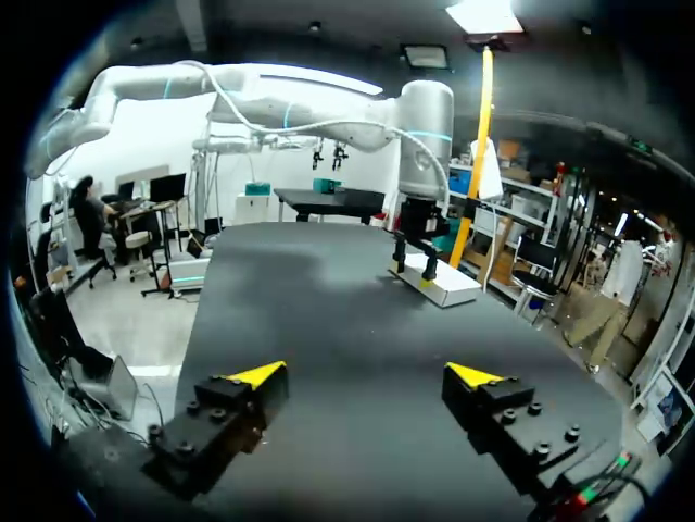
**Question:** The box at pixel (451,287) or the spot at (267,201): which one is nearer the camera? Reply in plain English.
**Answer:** Pretty sure it's the box at pixel (451,287).

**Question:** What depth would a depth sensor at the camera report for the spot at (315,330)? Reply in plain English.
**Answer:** It's roughly 0.34 metres from the lens.

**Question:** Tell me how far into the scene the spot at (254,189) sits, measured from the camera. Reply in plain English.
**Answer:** Maybe 2.53 metres.

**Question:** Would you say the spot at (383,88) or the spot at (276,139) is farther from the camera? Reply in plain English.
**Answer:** The spot at (383,88) is farther.

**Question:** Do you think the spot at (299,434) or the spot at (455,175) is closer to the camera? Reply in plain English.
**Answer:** The spot at (299,434) is closer to the camera.

